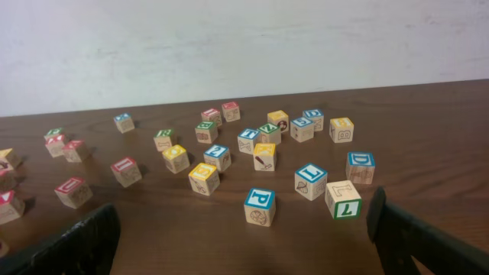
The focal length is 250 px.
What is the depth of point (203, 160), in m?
0.417
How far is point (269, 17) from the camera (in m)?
0.529
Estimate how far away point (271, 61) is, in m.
0.577
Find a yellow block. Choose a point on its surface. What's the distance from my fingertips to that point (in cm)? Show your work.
Where the fingertips would meet: at (241, 227), depth ≈ 9.5 cm
Yellow block: at (176, 150), depth ≈ 39.6 cm
Ahead = object depth - fingertip depth = 39.6 - 9.5 = 30.1 cm
Right of the fingertips ≈ -10.5 cm
Down from the fingertips ≈ -1.3 cm
Total distance = √(ahead² + right² + down²) = √(30.1² + (-10.5)² + (-1.3)²) = 31.9 cm
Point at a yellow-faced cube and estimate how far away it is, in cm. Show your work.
Position in the image: (204, 175)
Edge pixels: (193, 190), (216, 167)
Span in pixels = √((216 - 193)² + (190 - 167)²) = 33 px
Physical span ≈ 4.7 cm
Distance from the camera = focal length × physical span / span in pixels = 250 × 4.7 / 33 = 35.6 cm
